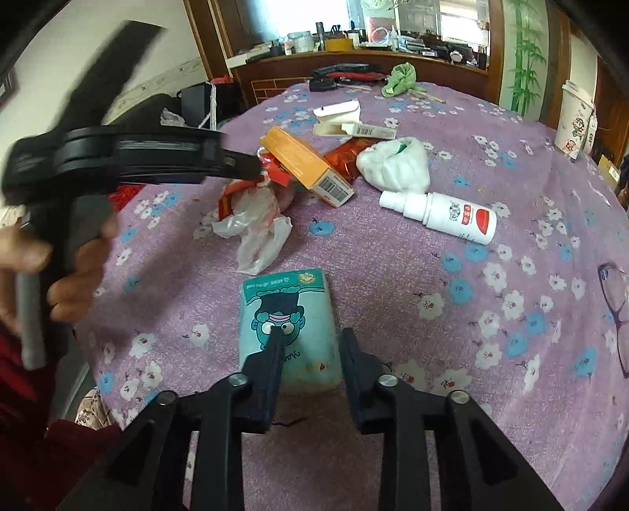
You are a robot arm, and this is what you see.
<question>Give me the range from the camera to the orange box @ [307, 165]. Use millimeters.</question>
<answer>Roughly 178 mm.</answer>
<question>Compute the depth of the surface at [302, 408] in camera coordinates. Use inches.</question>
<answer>Roughly 4.8 in.</answer>
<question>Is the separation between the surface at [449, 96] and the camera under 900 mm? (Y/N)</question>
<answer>Y.</answer>
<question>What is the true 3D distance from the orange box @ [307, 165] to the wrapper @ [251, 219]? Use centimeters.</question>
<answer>Roughly 6.3 cm.</answer>
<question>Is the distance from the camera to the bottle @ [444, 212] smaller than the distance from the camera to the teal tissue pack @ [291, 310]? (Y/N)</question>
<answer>N.</answer>
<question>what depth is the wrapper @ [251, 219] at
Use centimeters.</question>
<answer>Roughly 16.5 cm.</answer>
